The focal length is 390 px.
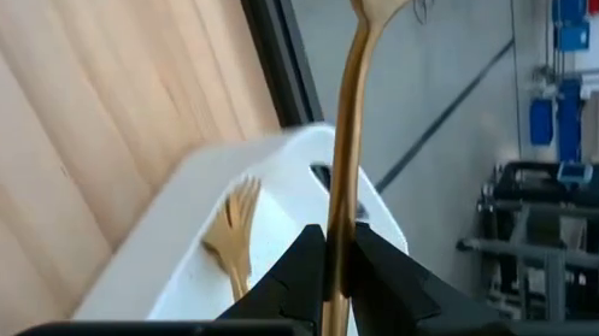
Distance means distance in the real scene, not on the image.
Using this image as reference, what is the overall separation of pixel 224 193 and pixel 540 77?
5.46 meters

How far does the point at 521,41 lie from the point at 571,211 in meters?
2.13

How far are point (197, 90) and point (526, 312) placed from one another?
374.7cm

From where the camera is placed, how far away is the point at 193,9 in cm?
21.5

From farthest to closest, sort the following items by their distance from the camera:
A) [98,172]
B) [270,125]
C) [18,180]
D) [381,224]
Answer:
[270,125] > [381,224] > [98,172] > [18,180]

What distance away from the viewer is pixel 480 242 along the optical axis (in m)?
3.07

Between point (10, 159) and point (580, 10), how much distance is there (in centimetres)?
531.7

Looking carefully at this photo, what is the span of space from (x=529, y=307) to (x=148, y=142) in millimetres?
3770

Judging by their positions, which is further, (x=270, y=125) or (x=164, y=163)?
(x=270, y=125)

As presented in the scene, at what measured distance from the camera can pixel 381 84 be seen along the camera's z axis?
80.46 inches

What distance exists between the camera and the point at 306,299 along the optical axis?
0.07m

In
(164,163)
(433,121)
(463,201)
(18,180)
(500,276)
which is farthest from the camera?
(500,276)

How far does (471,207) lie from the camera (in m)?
3.25

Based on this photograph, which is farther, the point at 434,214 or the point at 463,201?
the point at 463,201

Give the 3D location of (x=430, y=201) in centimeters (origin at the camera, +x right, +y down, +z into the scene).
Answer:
(87.9, 22.6, 260.0)

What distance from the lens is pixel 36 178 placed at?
16.1 centimetres

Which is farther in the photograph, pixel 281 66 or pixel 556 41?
pixel 556 41

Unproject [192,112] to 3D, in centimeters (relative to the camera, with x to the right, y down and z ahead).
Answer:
(-5.9, -3.1, 21.7)

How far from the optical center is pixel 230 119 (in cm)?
23.8

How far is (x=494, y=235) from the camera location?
10.995ft

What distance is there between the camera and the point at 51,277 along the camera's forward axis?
166 mm

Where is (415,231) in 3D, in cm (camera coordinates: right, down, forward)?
(72.6, 40.1, 244.0)

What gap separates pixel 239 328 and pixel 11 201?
16.2 cm
